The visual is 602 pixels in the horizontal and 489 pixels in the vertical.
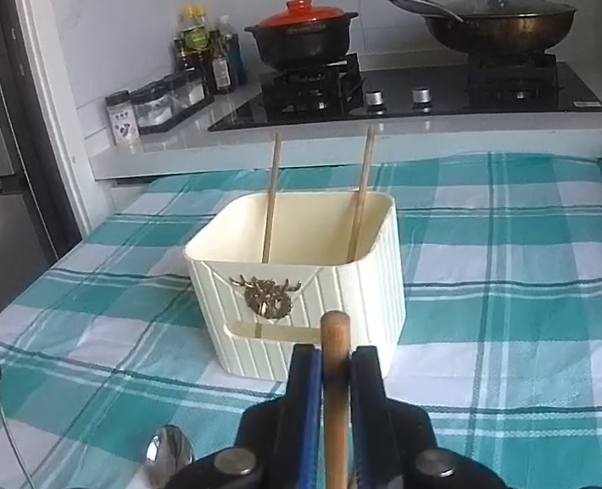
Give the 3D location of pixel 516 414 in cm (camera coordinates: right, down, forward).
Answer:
(15.9, 12.9, 35.1)

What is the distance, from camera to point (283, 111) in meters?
1.021

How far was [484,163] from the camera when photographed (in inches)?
29.15

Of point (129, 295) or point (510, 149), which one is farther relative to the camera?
point (510, 149)

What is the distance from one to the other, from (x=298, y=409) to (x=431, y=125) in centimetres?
77.0

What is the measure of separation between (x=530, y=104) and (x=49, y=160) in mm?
922

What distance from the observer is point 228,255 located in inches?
18.47

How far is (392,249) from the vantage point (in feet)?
1.401

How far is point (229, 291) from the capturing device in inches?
15.83

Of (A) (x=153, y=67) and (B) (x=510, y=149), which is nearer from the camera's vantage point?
(B) (x=510, y=149)

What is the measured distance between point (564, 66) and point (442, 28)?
36.7cm

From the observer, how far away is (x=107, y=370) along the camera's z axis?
1.601ft

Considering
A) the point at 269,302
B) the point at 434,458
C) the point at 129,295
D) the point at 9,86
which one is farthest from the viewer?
the point at 9,86

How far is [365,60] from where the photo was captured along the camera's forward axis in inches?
50.89

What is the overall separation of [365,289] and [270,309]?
0.074 meters

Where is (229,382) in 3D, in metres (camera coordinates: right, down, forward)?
(-0.064, 0.122, 0.449)

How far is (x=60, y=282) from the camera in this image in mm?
666
